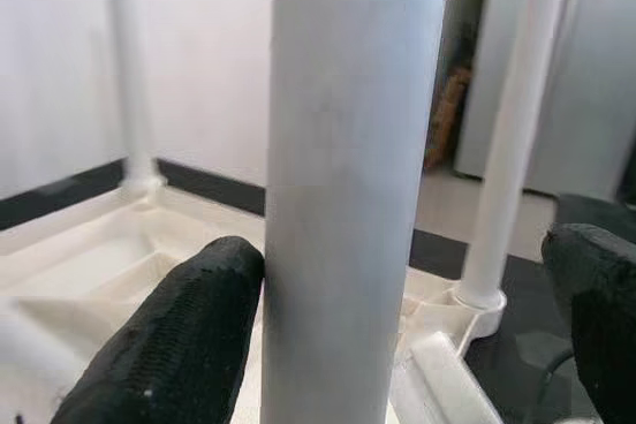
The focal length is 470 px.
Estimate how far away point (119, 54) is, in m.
0.50
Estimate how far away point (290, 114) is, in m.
0.08
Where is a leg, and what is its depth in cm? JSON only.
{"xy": [345, 191], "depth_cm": 7.9}
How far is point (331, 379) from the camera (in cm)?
9.0
